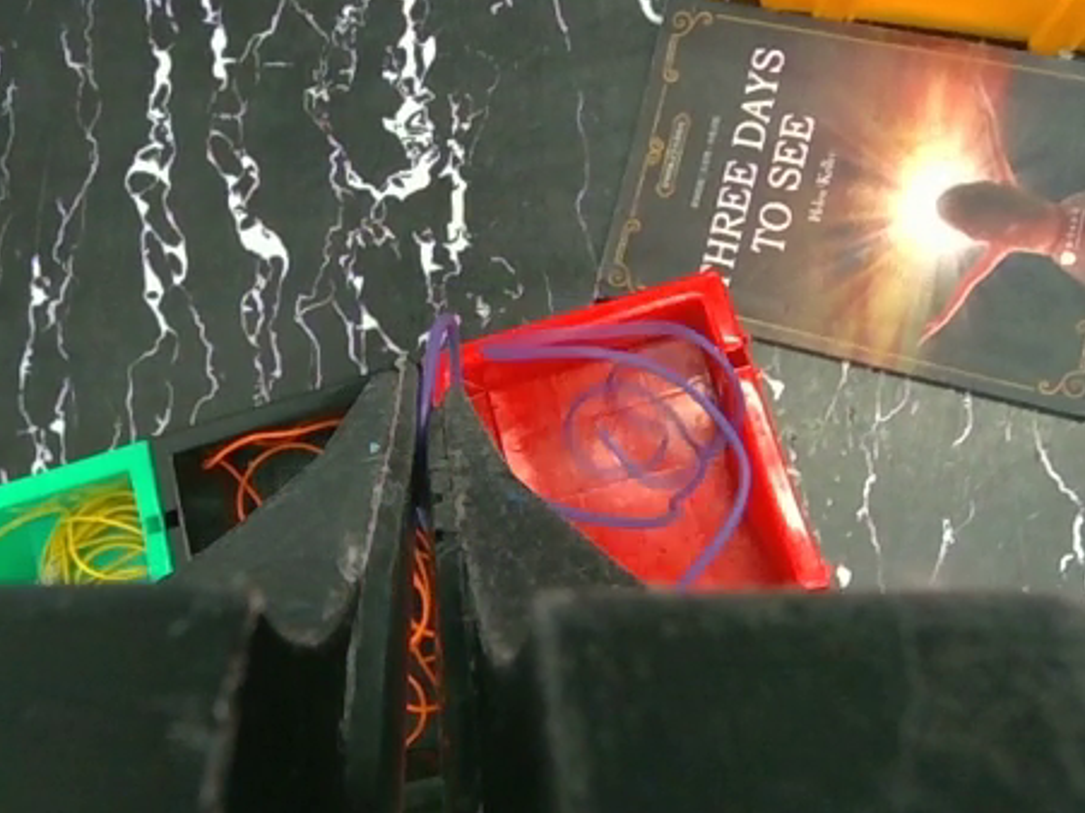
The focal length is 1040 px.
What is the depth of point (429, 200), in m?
0.51
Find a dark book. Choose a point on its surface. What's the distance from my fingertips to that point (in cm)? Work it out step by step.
Where the fingertips would meet: at (419, 391), depth ≈ 14.9 cm
Dark book: at (898, 174), depth ≈ 44.8 cm
Forward = object depth - fingertip depth = 44.8 - 14.9 = 29.9 cm
Right of the fingertips ≈ 20.3 cm
Down from the fingertips ≈ -5.8 cm
Total distance = sqrt(forward^2 + right^2 + down^2) = sqrt(29.9^2 + 20.3^2 + (-5.8)^2) = 36.6 cm
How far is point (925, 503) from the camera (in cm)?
43.1
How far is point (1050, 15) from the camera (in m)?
0.41
